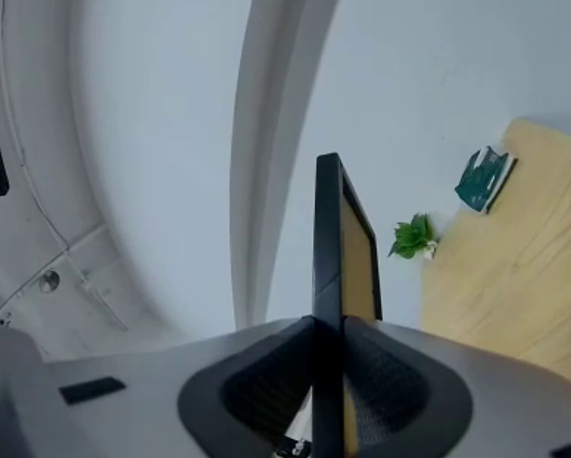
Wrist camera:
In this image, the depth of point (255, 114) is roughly 0.694 m.
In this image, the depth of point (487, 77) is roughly 0.346 m.
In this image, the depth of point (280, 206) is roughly 0.955 m.
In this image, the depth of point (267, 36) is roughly 0.524 m.
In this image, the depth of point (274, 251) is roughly 1.150 m.
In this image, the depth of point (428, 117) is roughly 0.489 m.
